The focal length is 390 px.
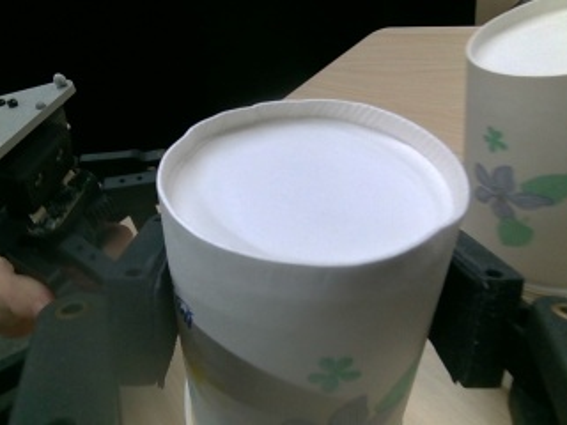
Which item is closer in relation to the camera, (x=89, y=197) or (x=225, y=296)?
(x=225, y=296)

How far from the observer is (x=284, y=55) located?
89.0 cm

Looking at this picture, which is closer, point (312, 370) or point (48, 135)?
point (312, 370)

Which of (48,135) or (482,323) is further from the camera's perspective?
(48,135)

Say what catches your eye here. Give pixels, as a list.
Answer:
- single upside-down paper cup (310, 257)

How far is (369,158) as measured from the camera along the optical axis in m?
0.08

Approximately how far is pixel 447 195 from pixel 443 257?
12 millimetres

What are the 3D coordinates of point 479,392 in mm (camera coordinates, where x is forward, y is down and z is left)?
(217, 99, -107)

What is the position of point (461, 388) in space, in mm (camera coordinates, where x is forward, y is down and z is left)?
(220, 99, -99)

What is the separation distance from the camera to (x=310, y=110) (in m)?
0.09

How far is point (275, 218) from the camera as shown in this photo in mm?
66

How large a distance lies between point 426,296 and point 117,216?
19.7 cm

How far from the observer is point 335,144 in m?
0.08

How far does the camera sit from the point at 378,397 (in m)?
0.07

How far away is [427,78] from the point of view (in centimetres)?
47.1

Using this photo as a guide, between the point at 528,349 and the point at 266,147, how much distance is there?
0.198 ft

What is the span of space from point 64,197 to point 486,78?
0.638 ft

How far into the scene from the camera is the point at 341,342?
0.06 metres
